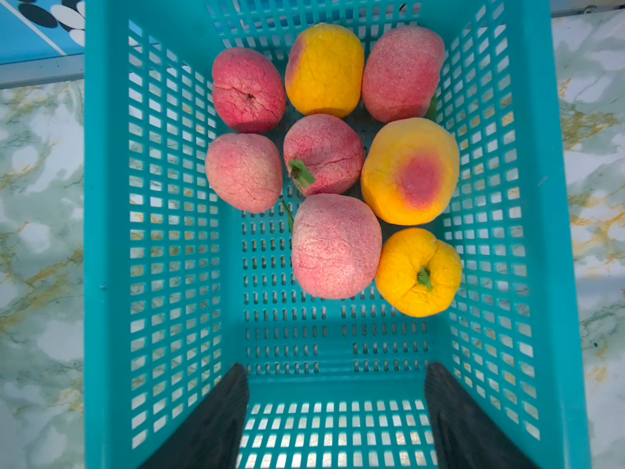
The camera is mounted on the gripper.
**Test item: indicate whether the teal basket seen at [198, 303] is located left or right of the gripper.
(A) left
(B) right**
A

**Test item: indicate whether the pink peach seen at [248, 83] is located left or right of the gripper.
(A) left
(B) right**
A

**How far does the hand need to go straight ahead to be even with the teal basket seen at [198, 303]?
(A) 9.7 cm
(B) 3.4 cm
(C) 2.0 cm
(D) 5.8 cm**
A

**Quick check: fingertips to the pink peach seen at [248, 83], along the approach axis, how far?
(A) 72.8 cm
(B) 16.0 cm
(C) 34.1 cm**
B

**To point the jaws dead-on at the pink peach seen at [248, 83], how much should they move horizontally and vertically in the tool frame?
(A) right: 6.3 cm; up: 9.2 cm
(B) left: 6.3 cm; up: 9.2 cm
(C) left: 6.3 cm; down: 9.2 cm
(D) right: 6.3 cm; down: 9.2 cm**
B

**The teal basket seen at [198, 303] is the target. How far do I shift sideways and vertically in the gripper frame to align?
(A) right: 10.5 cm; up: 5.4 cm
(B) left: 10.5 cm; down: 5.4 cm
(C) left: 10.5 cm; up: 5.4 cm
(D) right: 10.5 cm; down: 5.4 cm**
B

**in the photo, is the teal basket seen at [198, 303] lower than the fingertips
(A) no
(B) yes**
A

